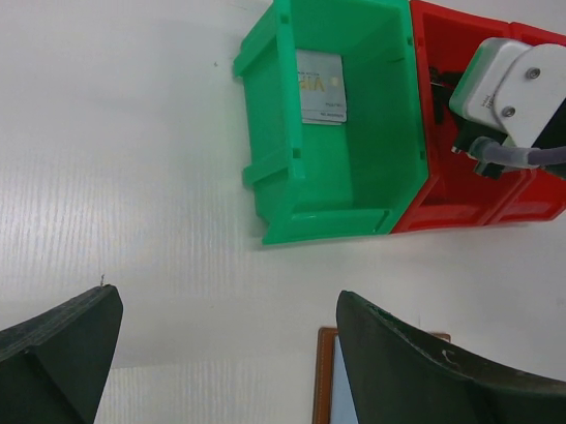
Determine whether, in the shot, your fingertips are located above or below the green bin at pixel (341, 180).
below
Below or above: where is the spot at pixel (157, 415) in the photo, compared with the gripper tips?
below
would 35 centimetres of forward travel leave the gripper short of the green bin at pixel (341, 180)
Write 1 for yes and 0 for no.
0
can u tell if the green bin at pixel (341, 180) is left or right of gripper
right
